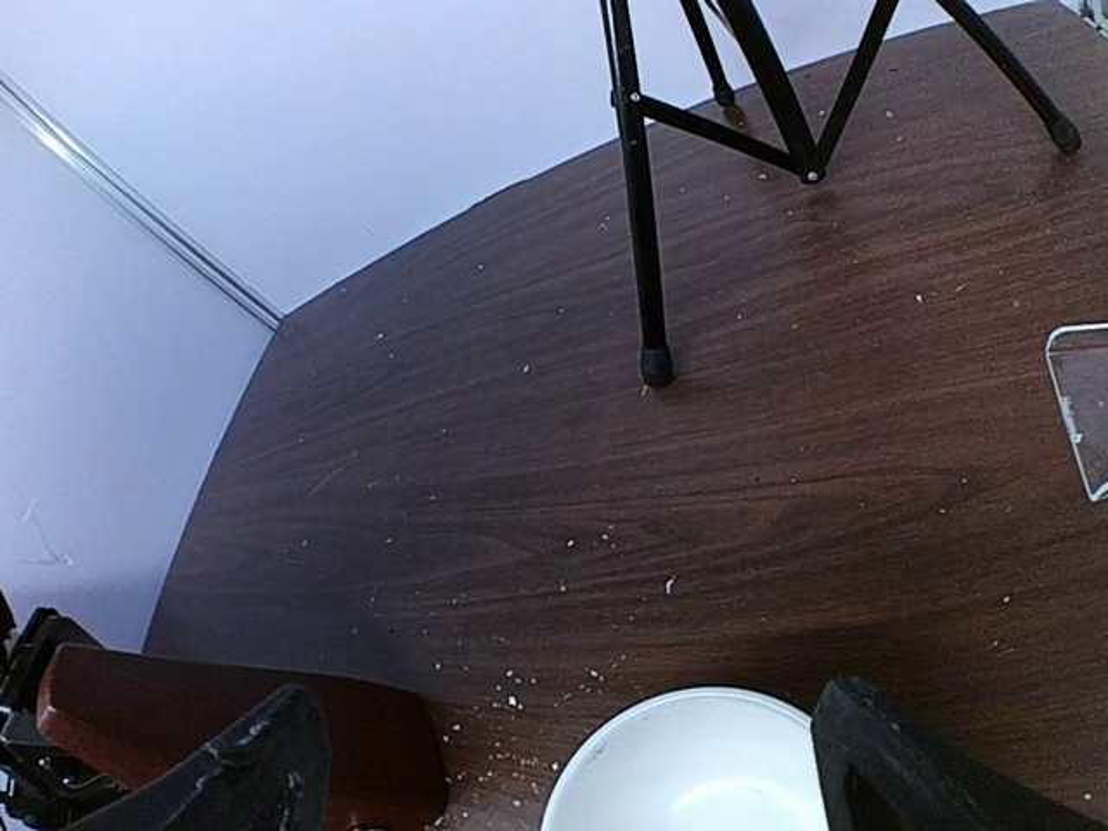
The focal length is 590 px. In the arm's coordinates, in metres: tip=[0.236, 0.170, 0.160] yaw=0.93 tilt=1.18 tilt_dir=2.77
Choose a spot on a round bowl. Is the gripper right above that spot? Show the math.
Round bowl: pixel (705, 757)
Spot straight below the gripper: (764, 758)
Offset right in the picture ≈ -0.023 m
Offset up in the picture ≈ 0.004 m
Picture right, in the arm's axes = (cos(yaw), sin(yaw)) = (cos(0.93), sin(0.93)) = (0.598, 0.802)
Picture up, in the arm's axes = (-sin(yaw), cos(yaw)) = (-0.802, 0.598)
Move = offset right · picture right + offset up · picture up = -0.023 · (0.598, 0.802) + 0.004 · (-0.802, 0.598) = (-0.017, -0.016) m
Goal = tip + move = (0.236, 0.170) + (-0.017, -0.016) = (0.219, 0.154) m
Distance to move = √((-0.017)² + (-0.016)²) = 0.023 m
Lined up (within 0.02 m)? 0.023 ≥ 0.02, so no
